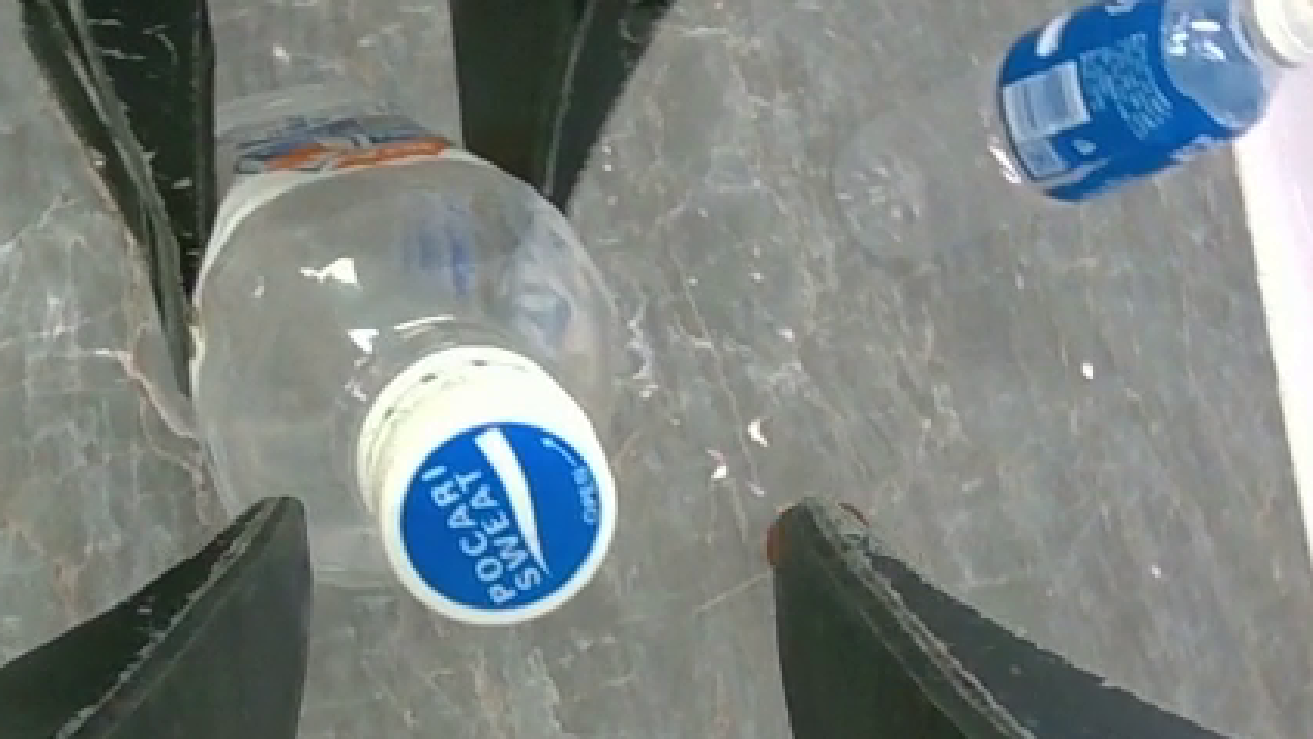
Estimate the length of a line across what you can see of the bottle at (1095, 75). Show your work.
True size ≈ 6.3 cm
Opposite edges: (1068, 13), (1140, 178)
Apparent size = √((1140 − 1068)² + (178 − 13)²) = 180 px
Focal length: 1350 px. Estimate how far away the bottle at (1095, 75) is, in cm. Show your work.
Distance = focal length × true size ÷ apparent size = 1350 × 6.3 ÷ 180 = 47.2 cm
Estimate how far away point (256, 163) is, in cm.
22.5
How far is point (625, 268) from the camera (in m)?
0.510
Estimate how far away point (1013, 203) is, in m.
0.510
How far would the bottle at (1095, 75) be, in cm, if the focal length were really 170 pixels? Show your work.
Distance = focal length × true size ÷ apparent size = 170 × 6.3 ÷ 180 = 6.0 cm
